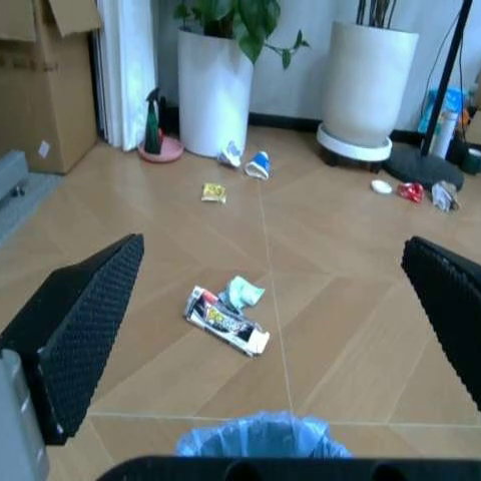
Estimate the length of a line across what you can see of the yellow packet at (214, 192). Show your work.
Physical span ≈ 9.5 cm
Endpoints: (202, 191), (226, 194)
Span in pixels = √((226 - 202)² + (194 - 191)²) = 24 px
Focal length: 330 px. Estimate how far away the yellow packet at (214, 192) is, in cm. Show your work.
Distance from the camera = focal length · physical span / span in pixels = 330 · 9.5 / 24 = 130.6 cm
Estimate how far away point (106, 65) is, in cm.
143.4
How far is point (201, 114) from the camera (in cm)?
150.9
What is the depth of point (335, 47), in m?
1.556
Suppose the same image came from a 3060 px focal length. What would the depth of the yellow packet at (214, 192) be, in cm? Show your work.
Distance from the camera = focal length · physical span / span in pixels = 3060 · 9.5 / 24 = 1211.2 cm
